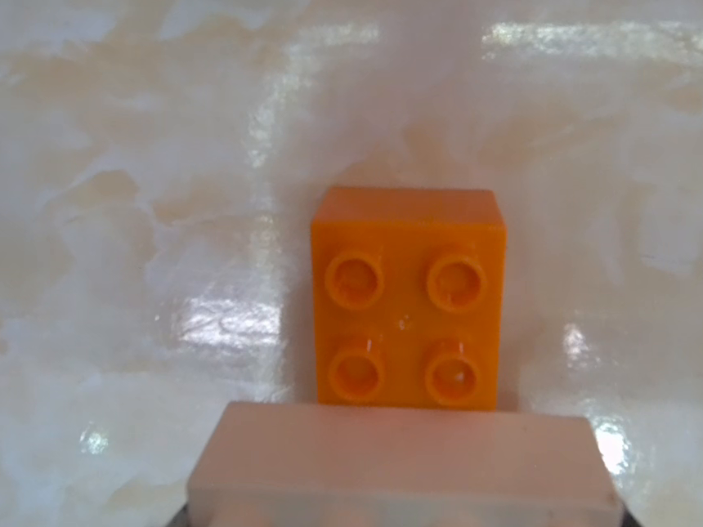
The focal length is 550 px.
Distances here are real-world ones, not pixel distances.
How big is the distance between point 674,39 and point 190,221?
0.097 meters

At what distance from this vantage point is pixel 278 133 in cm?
10.6

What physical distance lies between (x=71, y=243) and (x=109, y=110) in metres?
0.028

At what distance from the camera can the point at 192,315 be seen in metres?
0.121

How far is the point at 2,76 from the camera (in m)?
0.108

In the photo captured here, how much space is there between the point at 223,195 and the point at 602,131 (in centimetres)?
7.4

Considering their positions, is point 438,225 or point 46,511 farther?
point 46,511

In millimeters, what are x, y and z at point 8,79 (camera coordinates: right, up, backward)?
(-65, 33, -108)

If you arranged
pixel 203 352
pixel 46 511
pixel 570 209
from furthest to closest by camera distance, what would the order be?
pixel 46 511, pixel 203 352, pixel 570 209

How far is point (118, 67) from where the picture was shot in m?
0.105

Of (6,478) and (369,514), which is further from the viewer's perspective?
(6,478)

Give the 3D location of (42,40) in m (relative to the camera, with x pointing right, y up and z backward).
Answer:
(-0.058, 0.040, -0.105)

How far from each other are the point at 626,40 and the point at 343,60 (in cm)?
5.1

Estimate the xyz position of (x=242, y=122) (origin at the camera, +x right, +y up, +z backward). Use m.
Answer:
(-0.021, 0.026, -0.106)

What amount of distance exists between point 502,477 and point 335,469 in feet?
0.082

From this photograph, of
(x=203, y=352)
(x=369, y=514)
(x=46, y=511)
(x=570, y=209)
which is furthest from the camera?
(x=46, y=511)

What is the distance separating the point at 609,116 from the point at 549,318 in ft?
0.128

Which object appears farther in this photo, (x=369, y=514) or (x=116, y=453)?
(x=116, y=453)

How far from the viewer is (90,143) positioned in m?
0.111

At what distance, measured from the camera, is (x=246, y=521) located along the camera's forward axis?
0.083 m

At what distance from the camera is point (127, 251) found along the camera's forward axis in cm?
11.8

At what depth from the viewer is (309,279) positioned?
0.115 meters

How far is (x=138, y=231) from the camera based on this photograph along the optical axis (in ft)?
0.381
